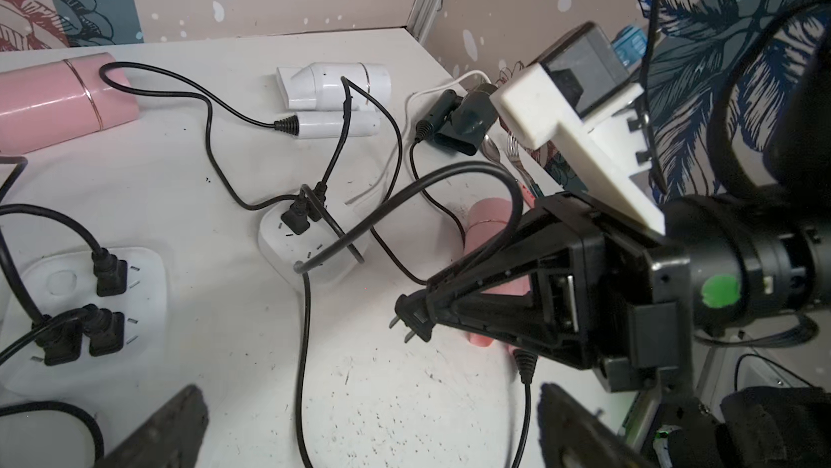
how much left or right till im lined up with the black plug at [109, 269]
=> Estimate: 7.5 in left.
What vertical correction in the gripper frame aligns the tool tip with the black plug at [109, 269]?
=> Shift 2.4 in down.
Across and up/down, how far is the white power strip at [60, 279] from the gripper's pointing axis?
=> You'd move 9.2 in left and 2.8 in down.
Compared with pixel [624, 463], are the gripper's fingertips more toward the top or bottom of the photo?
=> The gripper's fingertips are closer to the top edge than pixel [624, 463].
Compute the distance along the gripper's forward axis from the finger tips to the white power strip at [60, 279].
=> I'd say 5.6 in.
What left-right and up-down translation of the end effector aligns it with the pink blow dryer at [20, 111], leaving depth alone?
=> 12.1 in left and 1.1 in up, roughly.
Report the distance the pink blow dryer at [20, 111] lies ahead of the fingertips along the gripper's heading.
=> Around 9.4 in forward.
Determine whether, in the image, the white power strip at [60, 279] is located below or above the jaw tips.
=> The white power strip at [60, 279] appears above the jaw tips in the image.
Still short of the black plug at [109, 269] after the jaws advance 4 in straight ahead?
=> Yes
